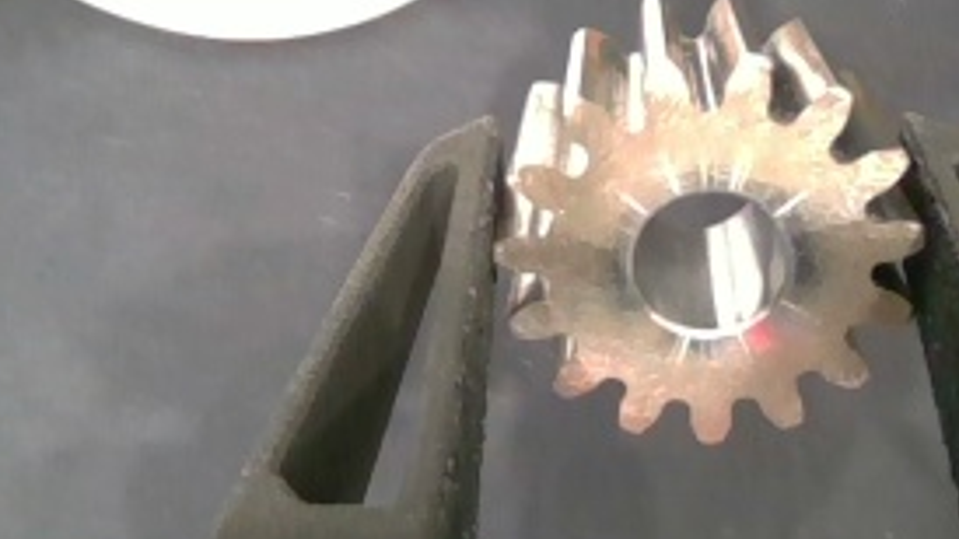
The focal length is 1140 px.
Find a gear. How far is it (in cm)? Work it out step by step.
Location: (701, 236)
Opposite edges: (513, 191), (912, 248)
Apparent span = sqrt((912 - 513)^2 + (248 - 191)^2) = 403 px
True span ≈ 3.8 cm
Distance = focal length * true span / apparent span = 1140 * 3.8 / 403 = 10.7 cm
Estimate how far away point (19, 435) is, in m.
0.246
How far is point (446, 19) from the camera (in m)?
0.216
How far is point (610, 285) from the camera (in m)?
0.110
